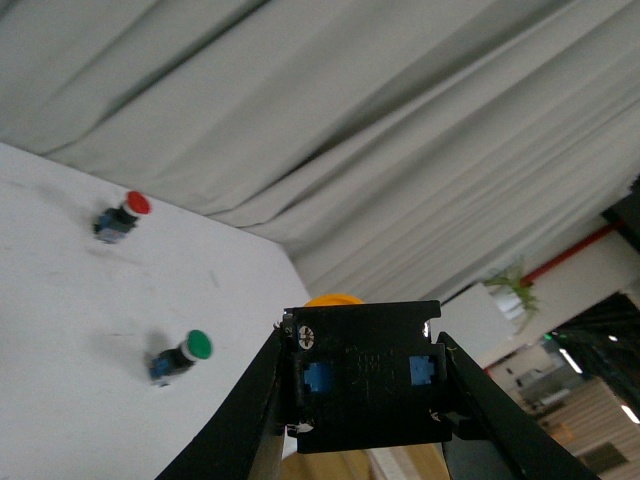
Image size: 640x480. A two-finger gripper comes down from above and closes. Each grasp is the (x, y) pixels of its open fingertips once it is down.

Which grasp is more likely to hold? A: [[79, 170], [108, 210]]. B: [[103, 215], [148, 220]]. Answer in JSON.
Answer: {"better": "B", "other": "slips"}

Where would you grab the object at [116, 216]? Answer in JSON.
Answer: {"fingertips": [[106, 195], [135, 233]]}

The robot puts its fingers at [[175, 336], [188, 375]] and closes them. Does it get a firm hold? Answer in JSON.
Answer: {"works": true}

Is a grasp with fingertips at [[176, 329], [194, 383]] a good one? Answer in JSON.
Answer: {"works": true}

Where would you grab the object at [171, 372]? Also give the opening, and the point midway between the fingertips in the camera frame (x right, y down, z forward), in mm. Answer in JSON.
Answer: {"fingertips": [[169, 335], [197, 376]], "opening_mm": 59, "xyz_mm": [-163, 131, 474]}

